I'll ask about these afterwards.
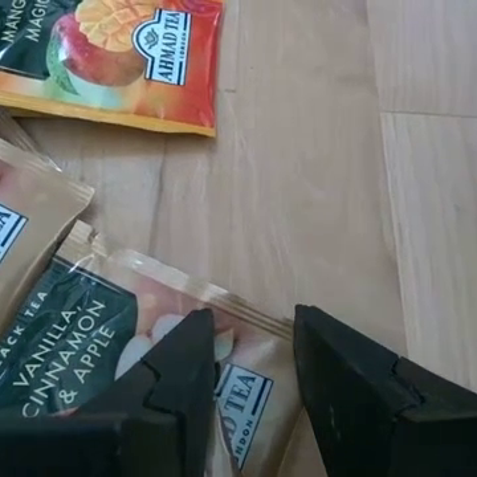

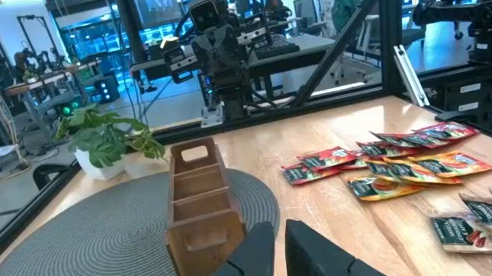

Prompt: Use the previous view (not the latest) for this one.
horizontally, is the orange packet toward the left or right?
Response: Left.

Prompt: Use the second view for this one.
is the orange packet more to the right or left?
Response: Right.

